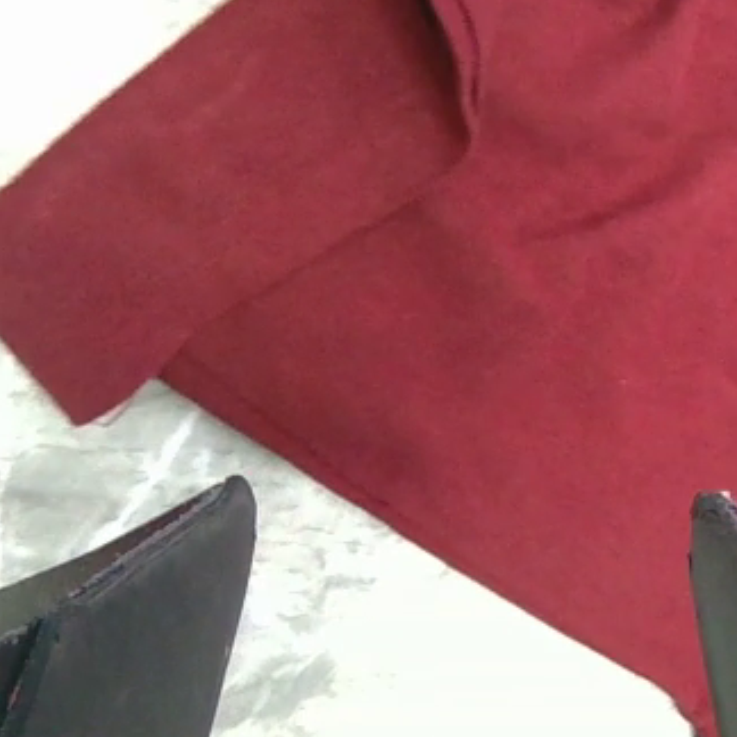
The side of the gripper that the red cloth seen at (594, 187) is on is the right.
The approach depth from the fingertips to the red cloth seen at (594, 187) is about 0.144 m.
